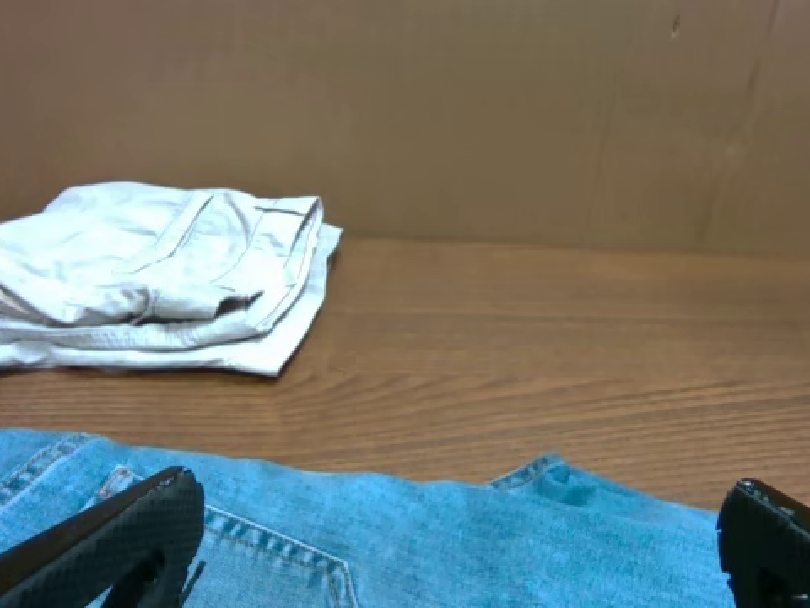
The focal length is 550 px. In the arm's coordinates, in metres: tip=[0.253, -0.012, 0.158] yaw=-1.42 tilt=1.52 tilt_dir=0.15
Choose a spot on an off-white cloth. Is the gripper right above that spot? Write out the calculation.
Off-white cloth: at (147, 277)
Going straight down, the gripper lands: below the picture
Offset right in the picture ≈ -0.228 m
Offset up in the picture ≈ 0.303 m
Picture right, in the arm's axes = (cos(yaw), sin(yaw)) = (cos(-1.42), sin(-1.42)) = (0.150, -0.989)
Picture up, in the arm's axes = (-sin(yaw), cos(yaw)) = (0.989, 0.150)
Move = offset right · picture right + offset up · picture up = -0.228 · (0.150, -0.989) + 0.303 · (0.989, 0.150) = (0.265, 0.271) m
Goal = tip + move = (0.253, -0.012) + (0.265, 0.271) = (0.518, 0.259) m
Length of the move = √(0.265² + 0.271²) = 0.379 m
Lined up (within 0.02 m)? 0.379 ≥ 0.02, so no
